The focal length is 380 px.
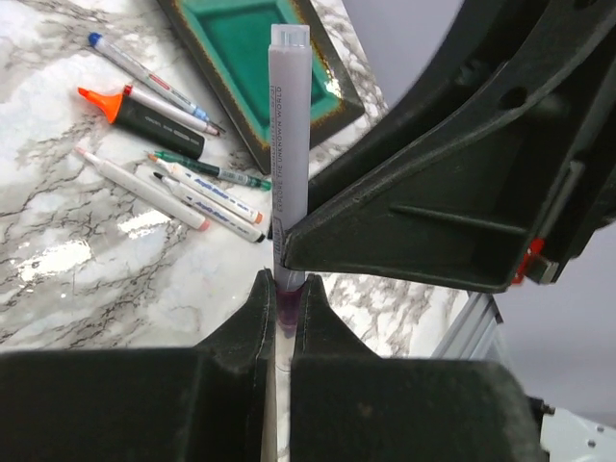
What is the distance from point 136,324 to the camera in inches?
10.76

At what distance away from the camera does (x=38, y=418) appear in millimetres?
30

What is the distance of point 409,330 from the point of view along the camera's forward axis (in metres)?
0.49

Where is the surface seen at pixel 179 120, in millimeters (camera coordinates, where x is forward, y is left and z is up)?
(329, 115, 101)

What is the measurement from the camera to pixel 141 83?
316 mm

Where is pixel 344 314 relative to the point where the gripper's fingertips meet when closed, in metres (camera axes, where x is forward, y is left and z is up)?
(0.269, -0.043, -0.068)

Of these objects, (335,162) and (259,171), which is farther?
(259,171)

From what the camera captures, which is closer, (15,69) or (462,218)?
(462,218)

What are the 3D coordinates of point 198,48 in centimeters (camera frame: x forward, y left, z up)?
(33.8, 10.1, 16.9)

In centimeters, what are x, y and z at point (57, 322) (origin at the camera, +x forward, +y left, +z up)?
(24.2, 16.4, -5.7)

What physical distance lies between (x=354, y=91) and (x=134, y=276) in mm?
349

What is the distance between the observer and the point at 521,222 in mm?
123

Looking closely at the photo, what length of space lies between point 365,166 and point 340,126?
0.34 meters

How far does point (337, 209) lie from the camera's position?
11.3cm

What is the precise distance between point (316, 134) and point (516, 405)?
0.41 meters

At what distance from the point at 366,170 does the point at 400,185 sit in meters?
0.02

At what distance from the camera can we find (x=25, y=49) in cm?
26.4

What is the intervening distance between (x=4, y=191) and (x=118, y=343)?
123 mm

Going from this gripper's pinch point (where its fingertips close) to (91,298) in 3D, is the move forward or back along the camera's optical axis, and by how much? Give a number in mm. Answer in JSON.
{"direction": "forward", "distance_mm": 109}

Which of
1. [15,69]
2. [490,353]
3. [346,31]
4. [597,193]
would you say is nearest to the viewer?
[597,193]

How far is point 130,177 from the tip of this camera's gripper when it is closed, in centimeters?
19.6

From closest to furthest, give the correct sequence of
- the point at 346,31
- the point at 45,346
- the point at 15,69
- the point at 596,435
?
the point at 45,346 < the point at 15,69 < the point at 596,435 < the point at 346,31

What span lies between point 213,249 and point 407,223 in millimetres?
239

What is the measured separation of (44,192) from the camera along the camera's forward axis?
25.3 cm

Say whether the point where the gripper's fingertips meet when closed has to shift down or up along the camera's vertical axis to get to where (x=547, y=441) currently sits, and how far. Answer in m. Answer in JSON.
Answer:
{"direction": "down", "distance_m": 0.164}

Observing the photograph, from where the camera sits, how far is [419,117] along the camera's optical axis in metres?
0.13

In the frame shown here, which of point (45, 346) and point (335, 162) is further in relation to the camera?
point (45, 346)
